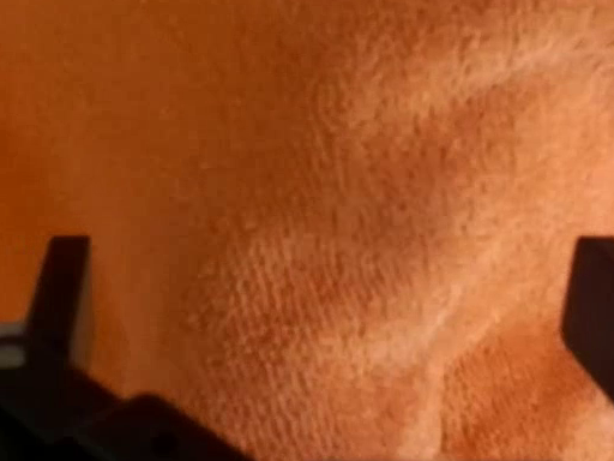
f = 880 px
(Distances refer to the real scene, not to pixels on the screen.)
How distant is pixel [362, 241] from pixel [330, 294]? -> Roughly 0.5in
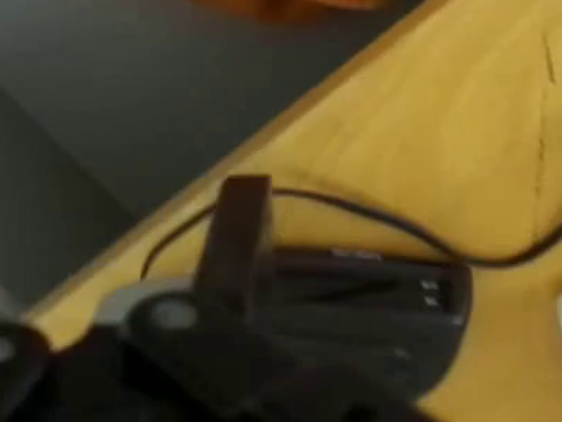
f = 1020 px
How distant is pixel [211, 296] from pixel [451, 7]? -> Roughly 11.4in
